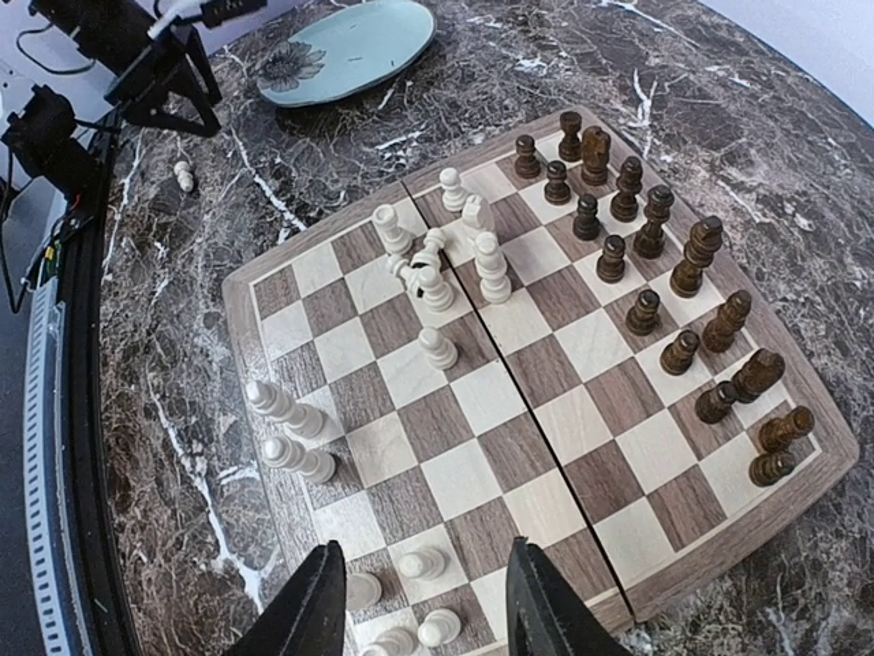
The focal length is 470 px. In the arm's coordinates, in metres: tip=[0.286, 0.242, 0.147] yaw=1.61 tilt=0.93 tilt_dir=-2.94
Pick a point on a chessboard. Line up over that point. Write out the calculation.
Chessboard: at (556, 438)
Going straight down, the gripper lands at: (481, 557)
Offset right in the image ≈ 0.037 m
Offset up in the image ≈ 0.053 m
Image right, in the arm's axes = (cos(yaw), sin(yaw)) = (cos(1.61), sin(1.61)) = (-0.039, 0.999)
Image up, in the arm's axes = (-sin(yaw), cos(yaw)) = (-0.999, -0.039)
Move = offset right * image right + offset up * image up = 0.037 * (-0.039, 0.999) + 0.053 * (-0.999, -0.039) = (-0.054, 0.035) m
Target = tip + move = (0.286, 0.242) + (-0.054, 0.035) = (0.232, 0.277) m
Distance to move = sqrt((-0.054)^2 + 0.035^2) = 0.064 m
Lined up before the move (within 0.02 m)? 0.064 >= 0.02, so no
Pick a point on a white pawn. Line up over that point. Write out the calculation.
White pawn: at (271, 402)
Going straight down, the gripper lands at: (481, 557)
Offset right in the image ≈ -0.086 m
Offset up in the image ≈ 0.064 m
Image right, in the arm's axes = (cos(yaw), sin(yaw)) = (cos(1.61), sin(1.61)) = (-0.039, 0.999)
Image up, in the arm's axes = (-sin(yaw), cos(yaw)) = (-0.999, -0.039)
Move = offset right * image right + offset up * image up = -0.086 * (-0.039, 0.999) + 0.064 * (-0.999, -0.039) = (-0.061, -0.088) m
Target = tip + move = (0.286, 0.242) + (-0.061, -0.088) = (0.225, 0.154) m
Distance to move = sqrt((-0.061)^2 + (-0.088)^2) = 0.107 m
Lined up before the move (within 0.02 m)? 0.107 >= 0.02, so no
